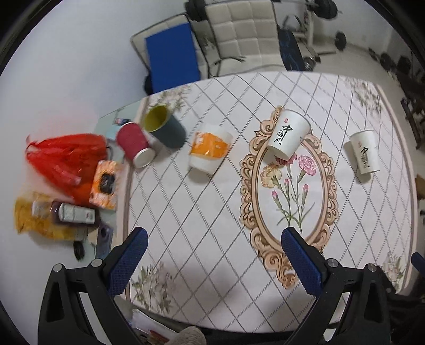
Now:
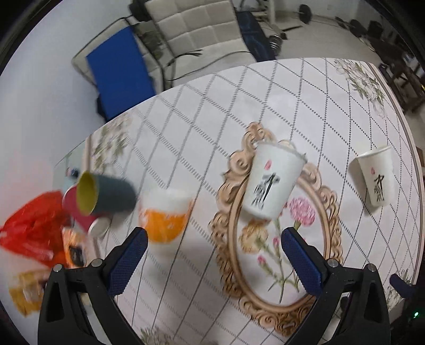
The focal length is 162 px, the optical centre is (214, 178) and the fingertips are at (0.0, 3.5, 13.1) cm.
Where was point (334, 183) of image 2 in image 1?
[331, 153]
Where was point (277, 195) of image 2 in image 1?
[291, 139]
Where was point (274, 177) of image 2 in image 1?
[289, 127]
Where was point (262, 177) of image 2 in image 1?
[282, 126]
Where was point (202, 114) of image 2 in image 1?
[246, 95]
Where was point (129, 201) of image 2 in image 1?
[181, 139]
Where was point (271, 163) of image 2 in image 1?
[288, 120]
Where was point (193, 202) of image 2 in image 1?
[232, 145]
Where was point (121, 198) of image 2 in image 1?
[177, 133]
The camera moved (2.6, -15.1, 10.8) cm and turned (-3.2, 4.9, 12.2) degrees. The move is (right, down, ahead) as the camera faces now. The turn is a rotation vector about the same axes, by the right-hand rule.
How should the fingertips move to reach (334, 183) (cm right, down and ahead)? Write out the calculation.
Same point in image 1: (331, 153)
Lens distortion: too large to triangulate
Estimated depth ≈ 23.7 cm
Right of the camera ≈ 21.9 cm
Down from the camera ≈ 0.9 cm
Offset = (right, down, depth) - fingertips = (21.9, 0.9, 23.7) - (0.0, 3.5, 13.1) = (21.9, -2.6, 10.6) cm
Is that point where the fingertips would close? no
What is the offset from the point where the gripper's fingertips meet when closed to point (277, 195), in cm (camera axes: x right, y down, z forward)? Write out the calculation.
Same point in image 1: (291, 139)
Lens distortion: too large to triangulate
Estimated depth ≈ 21.1 cm
Right of the camera ≈ 8.7 cm
Down from the camera ≈ 2.3 cm
Offset = (right, down, depth) - fingertips = (8.7, 2.3, 21.1) - (0.0, 3.5, 13.1) = (8.7, -1.2, 8.0) cm
Is that point where the fingertips would close? no
